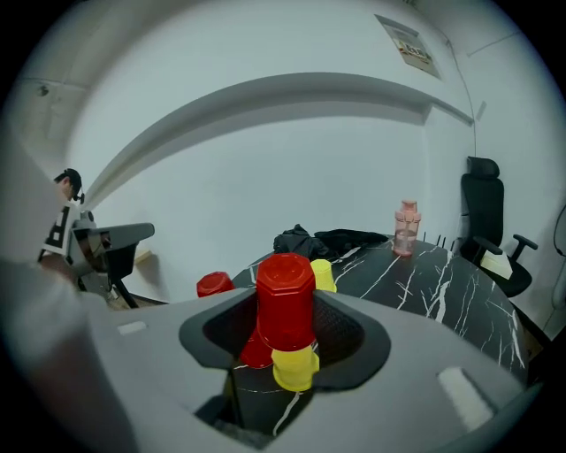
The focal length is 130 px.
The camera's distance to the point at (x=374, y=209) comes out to 68.9 cm.
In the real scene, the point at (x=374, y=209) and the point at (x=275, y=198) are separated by 57.5 cm, point to point.
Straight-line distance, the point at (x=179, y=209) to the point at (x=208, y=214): 23.0 cm.
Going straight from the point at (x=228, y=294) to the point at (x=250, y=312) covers 2.4 cm.
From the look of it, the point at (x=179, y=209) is 72.9 cm from the camera.
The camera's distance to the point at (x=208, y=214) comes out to 73.2 cm.
